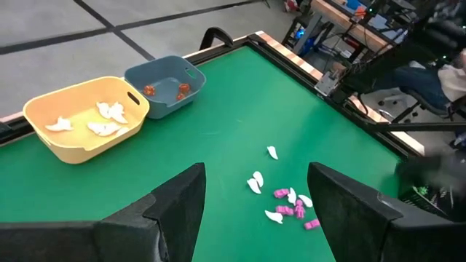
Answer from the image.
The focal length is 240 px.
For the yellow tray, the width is 16 centimetres.
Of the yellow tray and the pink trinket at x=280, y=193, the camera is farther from the pink trinket.
